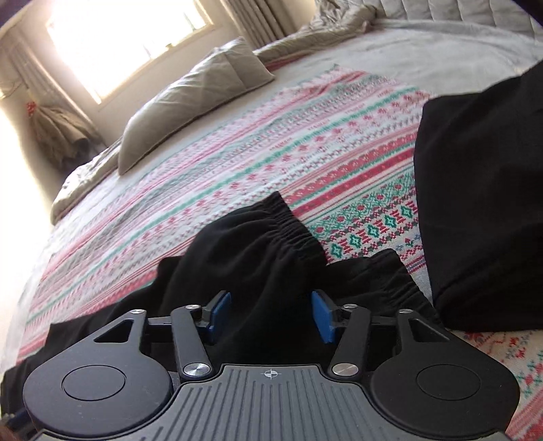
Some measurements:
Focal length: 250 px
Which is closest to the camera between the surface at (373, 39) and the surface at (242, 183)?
The surface at (242, 183)
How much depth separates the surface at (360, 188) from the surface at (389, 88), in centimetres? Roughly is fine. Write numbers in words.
Twelve centimetres
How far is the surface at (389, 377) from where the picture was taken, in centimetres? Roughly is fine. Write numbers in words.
Five centimetres
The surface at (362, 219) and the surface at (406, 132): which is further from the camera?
The surface at (406, 132)
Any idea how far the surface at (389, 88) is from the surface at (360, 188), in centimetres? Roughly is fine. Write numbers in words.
Twenty-seven centimetres
